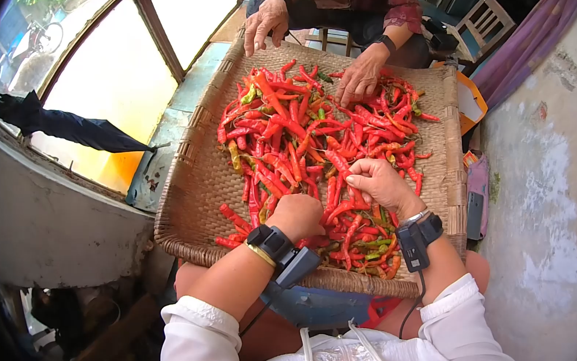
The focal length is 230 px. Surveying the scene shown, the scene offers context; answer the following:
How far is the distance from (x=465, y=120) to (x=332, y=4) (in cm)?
60.8

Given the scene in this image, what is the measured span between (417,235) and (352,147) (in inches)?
10.13

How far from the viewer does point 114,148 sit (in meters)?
0.593

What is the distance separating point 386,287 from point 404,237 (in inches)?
4.52

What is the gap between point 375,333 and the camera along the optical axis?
345 mm

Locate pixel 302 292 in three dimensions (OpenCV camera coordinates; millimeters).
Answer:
(40, 376, 688)

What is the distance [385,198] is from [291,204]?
144mm

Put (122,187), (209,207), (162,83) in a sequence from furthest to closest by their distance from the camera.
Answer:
(162,83), (122,187), (209,207)

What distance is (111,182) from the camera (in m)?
0.668

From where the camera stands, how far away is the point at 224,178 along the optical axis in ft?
1.492

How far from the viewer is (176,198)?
35.9 centimetres

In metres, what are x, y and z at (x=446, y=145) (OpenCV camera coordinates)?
(0.364, -0.077, 0.423)

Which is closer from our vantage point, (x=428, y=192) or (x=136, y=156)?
(x=428, y=192)

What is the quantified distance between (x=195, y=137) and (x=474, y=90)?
37.77 inches

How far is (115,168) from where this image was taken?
0.675 meters

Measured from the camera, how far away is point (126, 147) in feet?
2.173

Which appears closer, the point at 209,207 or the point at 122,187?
the point at 209,207

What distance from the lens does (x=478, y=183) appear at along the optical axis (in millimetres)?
586

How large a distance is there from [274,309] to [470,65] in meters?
1.260

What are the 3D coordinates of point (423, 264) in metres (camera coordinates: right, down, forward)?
(0.181, 0.118, 0.251)

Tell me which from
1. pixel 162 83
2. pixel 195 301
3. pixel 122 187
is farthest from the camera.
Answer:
pixel 162 83

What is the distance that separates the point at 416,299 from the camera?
301 mm
